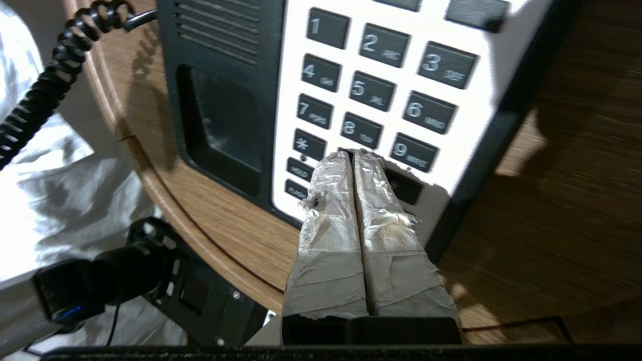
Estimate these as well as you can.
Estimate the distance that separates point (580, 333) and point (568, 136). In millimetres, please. They're about 88 mm apart.
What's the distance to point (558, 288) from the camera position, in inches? It's 5.4 in away.
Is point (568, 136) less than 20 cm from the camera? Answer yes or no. yes
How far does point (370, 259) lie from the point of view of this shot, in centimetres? Around 8.2 cm.
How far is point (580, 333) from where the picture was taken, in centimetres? I'd estimate 13.6 cm.
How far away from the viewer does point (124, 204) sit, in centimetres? It's 65.9 cm away.
